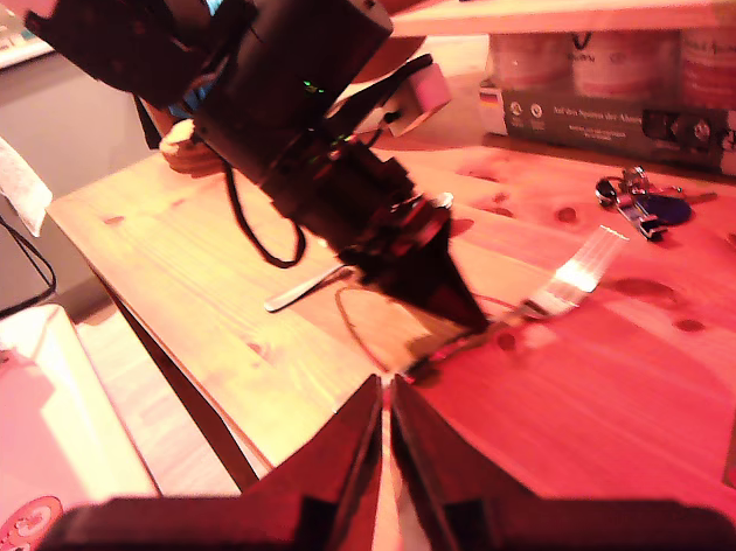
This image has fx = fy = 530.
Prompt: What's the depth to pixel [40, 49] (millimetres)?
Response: 1763

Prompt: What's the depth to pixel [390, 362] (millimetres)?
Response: 352

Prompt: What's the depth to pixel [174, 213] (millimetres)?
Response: 677

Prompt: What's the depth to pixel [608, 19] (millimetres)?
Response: 402

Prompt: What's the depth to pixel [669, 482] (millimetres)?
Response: 241

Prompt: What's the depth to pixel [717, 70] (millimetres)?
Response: 395

